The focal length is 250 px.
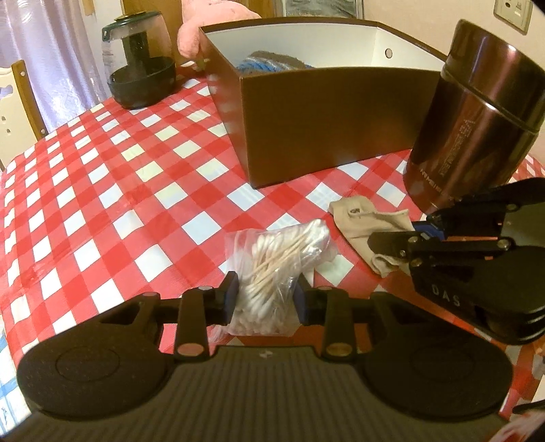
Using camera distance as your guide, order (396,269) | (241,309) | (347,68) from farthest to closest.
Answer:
1. (396,269)
2. (347,68)
3. (241,309)

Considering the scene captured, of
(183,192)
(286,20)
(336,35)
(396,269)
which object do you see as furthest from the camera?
(336,35)

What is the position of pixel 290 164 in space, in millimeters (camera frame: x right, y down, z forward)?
(24, -50, 245)

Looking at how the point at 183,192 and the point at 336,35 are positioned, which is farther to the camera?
the point at 336,35

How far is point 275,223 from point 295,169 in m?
0.062

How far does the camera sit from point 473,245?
0.095 metres

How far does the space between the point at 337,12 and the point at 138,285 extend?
654 mm

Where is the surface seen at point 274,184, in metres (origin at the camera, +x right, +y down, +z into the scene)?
(0.009, -0.032, 0.261)

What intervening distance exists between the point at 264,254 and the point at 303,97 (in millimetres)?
125

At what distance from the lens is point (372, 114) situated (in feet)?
0.730

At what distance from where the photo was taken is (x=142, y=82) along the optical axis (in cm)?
33.4

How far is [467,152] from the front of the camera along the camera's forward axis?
0.160 m

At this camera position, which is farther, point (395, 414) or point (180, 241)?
point (180, 241)

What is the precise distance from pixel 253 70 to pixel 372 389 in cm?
34.3

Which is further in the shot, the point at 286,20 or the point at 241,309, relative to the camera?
the point at 286,20

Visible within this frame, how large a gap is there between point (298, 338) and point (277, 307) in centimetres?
4.1

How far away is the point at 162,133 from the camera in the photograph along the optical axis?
0.321 m

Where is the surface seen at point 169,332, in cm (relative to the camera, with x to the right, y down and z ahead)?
(-7.1, 8.8, 16.6)

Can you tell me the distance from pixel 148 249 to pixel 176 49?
15.96 inches

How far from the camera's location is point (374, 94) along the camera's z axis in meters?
0.202

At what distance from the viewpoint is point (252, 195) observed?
25.3 centimetres

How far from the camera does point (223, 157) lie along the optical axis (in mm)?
287

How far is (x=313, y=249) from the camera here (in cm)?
15.2
